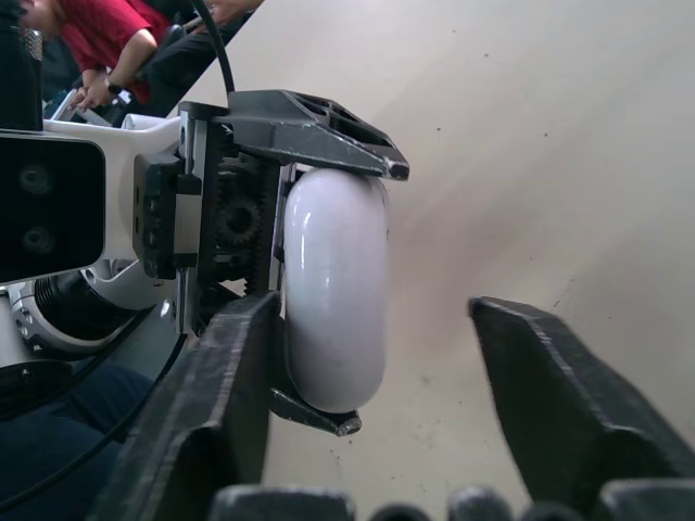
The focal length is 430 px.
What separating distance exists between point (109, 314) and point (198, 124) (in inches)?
6.83

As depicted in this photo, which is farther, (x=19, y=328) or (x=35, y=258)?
(x=19, y=328)

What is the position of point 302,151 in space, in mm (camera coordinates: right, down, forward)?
(-11, -26, 99)

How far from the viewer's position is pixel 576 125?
0.627 ft

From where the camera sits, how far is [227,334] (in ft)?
0.27

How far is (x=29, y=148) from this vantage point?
114 mm

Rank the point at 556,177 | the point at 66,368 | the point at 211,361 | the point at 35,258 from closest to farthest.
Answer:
1. the point at 211,361
2. the point at 35,258
3. the point at 556,177
4. the point at 66,368

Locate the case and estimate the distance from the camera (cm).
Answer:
(335, 288), 8.1 cm

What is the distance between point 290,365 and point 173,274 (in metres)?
0.07

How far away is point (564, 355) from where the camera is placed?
70 millimetres

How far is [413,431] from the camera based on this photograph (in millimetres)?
172

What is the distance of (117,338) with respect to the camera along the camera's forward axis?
27.1 centimetres

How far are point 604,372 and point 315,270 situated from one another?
5.1 cm

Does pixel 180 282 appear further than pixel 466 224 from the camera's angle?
No

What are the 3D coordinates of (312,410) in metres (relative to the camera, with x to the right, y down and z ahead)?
(-0.008, 0.033, 0.094)

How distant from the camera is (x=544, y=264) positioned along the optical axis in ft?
0.56

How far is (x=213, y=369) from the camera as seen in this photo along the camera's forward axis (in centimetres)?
6.9

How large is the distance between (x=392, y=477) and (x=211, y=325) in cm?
11.9
